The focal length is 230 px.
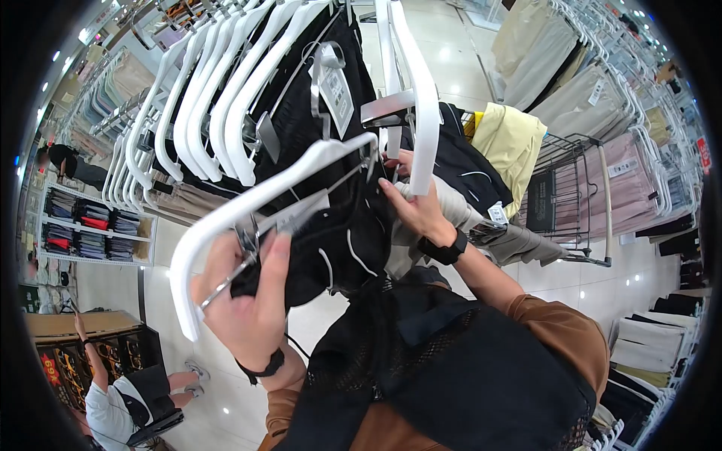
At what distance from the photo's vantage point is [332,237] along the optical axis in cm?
25.2

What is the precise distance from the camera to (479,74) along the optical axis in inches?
70.50

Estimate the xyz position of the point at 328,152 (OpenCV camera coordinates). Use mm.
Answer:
(-35, -70, 208)

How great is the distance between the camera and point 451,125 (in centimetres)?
75.5

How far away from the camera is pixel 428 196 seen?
0.32m

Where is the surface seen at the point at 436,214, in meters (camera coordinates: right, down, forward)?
(0.106, -0.019, 0.337)

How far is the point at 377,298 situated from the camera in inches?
16.03

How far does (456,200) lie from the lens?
0.63 metres

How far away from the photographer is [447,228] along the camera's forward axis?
345mm

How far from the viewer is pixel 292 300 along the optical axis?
20.9 centimetres

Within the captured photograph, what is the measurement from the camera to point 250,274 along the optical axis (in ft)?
0.47

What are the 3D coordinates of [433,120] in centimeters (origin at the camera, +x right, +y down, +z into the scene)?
(3.4, -5.4, 10.4)
